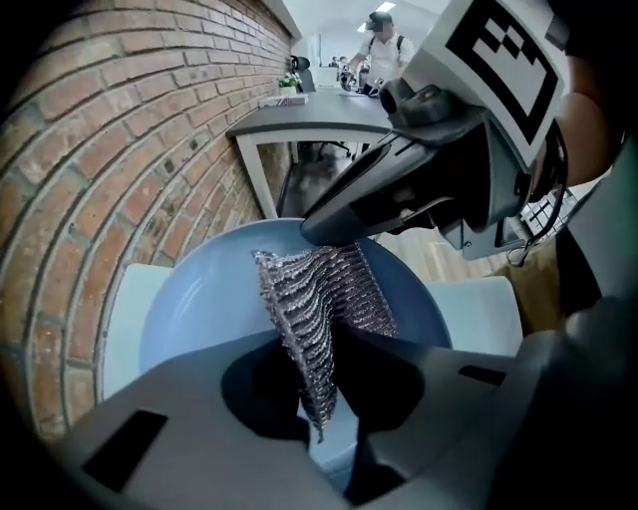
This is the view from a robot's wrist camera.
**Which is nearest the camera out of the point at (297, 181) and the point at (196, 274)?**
point at (196, 274)

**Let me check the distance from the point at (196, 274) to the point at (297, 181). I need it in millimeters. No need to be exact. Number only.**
1489

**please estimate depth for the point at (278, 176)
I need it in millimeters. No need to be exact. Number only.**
1082

